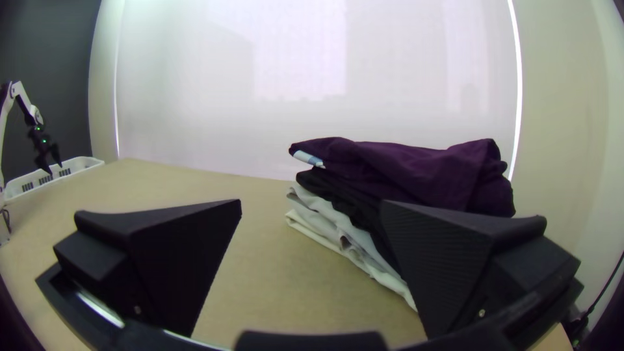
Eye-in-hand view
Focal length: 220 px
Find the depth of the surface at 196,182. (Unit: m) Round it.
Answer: 0.54 metres, roughly.
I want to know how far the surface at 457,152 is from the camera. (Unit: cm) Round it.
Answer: Depth: 22 centimetres.
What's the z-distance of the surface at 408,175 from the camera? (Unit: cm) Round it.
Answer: 22 centimetres or so.
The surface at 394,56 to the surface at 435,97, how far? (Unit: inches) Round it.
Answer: I'd say 7 inches.
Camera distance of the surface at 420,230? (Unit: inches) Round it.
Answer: Roughly 3 inches.
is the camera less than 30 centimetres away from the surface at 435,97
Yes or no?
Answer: No
